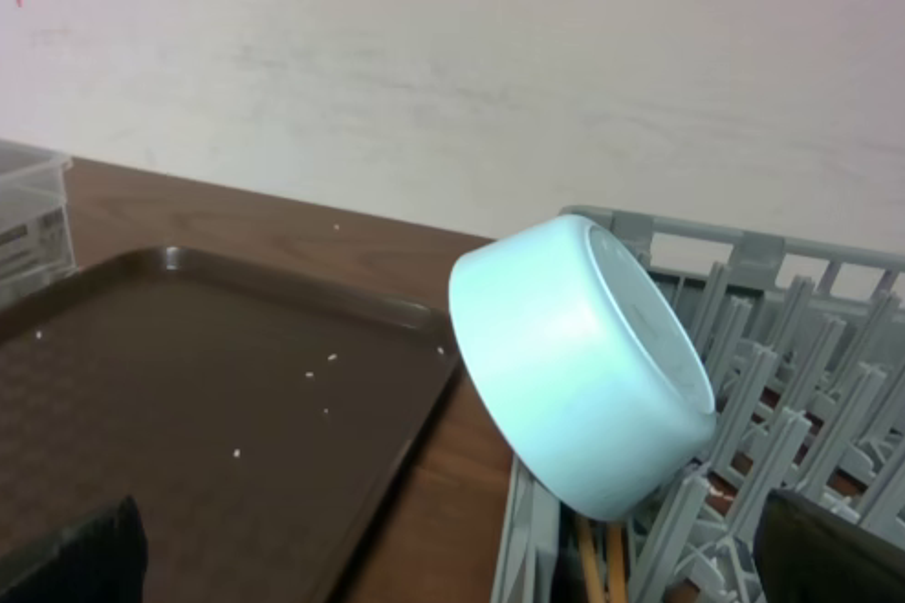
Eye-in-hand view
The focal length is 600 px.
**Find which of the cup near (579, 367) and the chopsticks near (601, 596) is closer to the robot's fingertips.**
the cup

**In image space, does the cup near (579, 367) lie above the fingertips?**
yes

